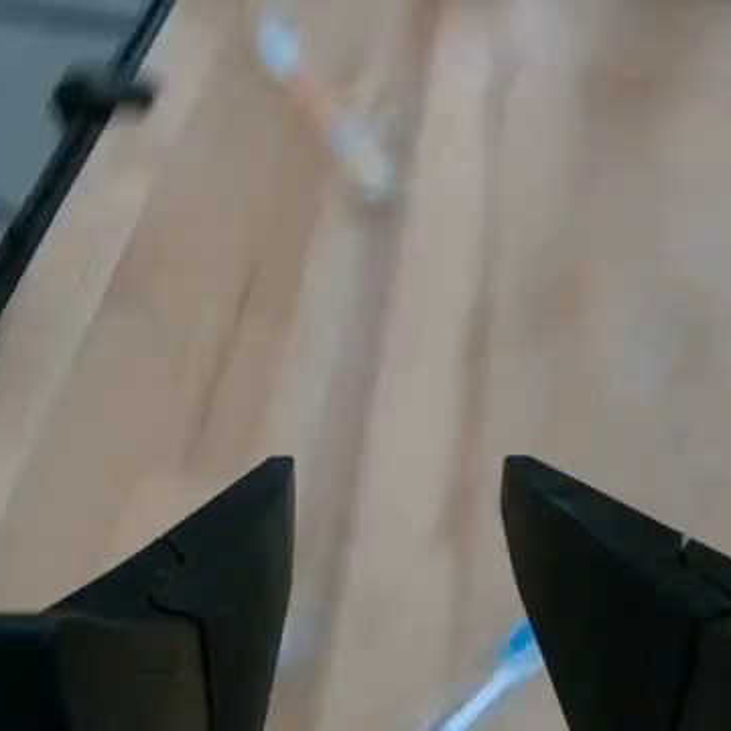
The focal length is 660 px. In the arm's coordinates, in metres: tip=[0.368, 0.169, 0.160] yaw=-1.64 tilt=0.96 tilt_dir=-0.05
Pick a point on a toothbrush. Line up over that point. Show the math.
Toothbrush: pixel (329, 102)
Spot straight below the gripper: (371, 664)
Offset right in the picture ≈ -0.018 m
Offset up in the picture ≈ 0.319 m
Picture right, in the arm's axes = (cos(yaw), sin(yaw)) = (cos(-1.64), sin(-1.64)) = (-0.069, -0.998)
Picture up, in the arm's axes = (-sin(yaw), cos(yaw)) = (0.998, -0.069)
Move = offset right × picture right + offset up × picture up = -0.018 × (-0.069, -0.998) + 0.319 × (0.998, -0.069) = (0.320, -0.004) m
Target = tip + move = (0.368, 0.169) + (0.320, -0.004) = (0.688, 0.165) m
Length of the move = √(0.320² + (-0.004)²) = 0.320 m
Lined up already (within 0.02 m)? 0.320 ≥ 0.02, so no
